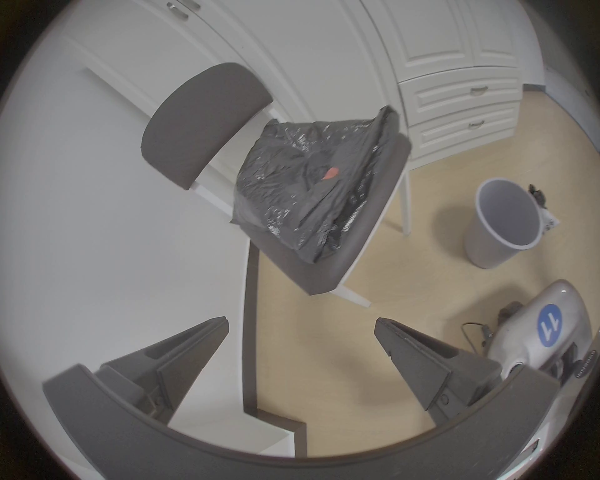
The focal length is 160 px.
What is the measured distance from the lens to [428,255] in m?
0.510

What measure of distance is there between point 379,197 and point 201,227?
2.613 ft

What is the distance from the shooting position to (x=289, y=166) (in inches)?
12.99

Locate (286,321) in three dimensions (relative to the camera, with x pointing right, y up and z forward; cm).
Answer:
(-6.3, -38.6, 72.8)

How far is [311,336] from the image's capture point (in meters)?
0.631

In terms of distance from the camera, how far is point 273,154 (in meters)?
0.333

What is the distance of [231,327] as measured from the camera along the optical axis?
0.697 meters

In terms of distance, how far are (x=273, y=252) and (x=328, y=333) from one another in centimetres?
47.7

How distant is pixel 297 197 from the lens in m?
0.240

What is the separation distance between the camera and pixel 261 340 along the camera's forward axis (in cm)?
75.2

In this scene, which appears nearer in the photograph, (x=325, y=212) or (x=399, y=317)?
(x=325, y=212)

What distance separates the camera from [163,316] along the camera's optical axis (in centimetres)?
45.7

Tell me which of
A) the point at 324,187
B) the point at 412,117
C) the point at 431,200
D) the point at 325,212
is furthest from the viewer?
the point at 431,200

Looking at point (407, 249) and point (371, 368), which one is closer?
point (371, 368)

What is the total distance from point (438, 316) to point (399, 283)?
0.184m

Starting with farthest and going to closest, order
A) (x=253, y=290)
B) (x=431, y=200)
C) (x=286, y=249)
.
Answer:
(x=253, y=290) > (x=431, y=200) > (x=286, y=249)

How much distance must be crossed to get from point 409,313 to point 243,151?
87.7 centimetres

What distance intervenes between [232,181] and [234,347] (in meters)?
0.798

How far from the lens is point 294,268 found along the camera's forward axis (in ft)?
0.904

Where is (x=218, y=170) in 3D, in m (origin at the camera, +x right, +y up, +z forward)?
(-0.361, 0.315, 0.639)

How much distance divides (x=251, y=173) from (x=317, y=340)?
65.1 cm

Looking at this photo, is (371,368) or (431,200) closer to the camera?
(371,368)

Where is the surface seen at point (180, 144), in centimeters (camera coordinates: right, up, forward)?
(-29.2, 23.6, 30.5)
